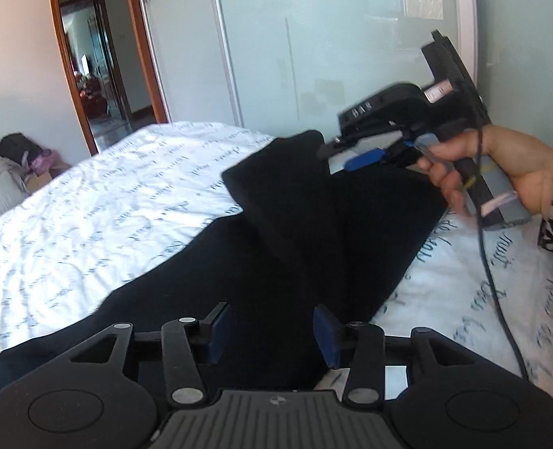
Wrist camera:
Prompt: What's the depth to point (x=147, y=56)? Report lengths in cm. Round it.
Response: 136

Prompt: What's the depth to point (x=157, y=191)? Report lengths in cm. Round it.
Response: 41

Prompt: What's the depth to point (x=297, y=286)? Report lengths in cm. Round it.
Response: 23

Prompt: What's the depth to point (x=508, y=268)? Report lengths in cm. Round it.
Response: 19

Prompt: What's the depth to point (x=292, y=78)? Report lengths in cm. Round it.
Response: 76

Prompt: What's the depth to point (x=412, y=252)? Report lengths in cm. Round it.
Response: 24

